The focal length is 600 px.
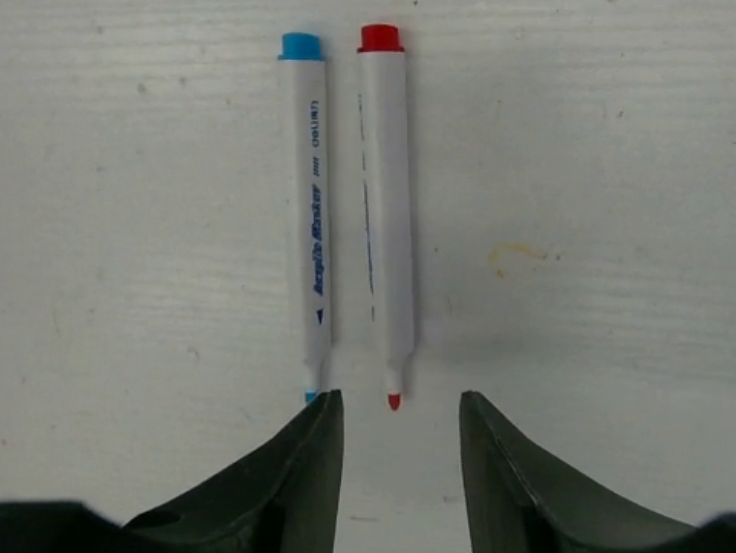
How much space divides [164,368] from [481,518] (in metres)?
0.137

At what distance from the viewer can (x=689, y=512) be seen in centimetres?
18.6

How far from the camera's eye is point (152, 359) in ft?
0.690

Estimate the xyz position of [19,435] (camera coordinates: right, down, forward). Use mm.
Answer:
(-132, 61, 233)

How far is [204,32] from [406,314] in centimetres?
9.9

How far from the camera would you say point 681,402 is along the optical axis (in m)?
0.176

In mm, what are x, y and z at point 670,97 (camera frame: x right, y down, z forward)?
(79, -47, 154)

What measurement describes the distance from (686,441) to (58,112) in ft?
0.719

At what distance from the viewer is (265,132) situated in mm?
179

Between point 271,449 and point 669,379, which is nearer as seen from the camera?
point 271,449

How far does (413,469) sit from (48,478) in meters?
0.144

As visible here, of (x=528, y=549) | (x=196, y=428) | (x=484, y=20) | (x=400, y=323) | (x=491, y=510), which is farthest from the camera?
(x=196, y=428)

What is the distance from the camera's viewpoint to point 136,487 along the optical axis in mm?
229

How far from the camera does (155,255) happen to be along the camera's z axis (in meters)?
0.198

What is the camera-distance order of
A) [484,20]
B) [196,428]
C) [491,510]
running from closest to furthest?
1. [491,510]
2. [484,20]
3. [196,428]

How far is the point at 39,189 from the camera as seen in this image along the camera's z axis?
20.0cm

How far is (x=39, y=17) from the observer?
0.601 ft

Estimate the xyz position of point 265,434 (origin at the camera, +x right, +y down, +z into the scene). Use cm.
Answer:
(-3.6, 5.5, 21.0)

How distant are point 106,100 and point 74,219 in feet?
0.134

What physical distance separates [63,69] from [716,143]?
0.188 meters

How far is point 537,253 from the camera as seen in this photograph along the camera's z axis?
0.173 m

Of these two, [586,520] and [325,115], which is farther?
[325,115]
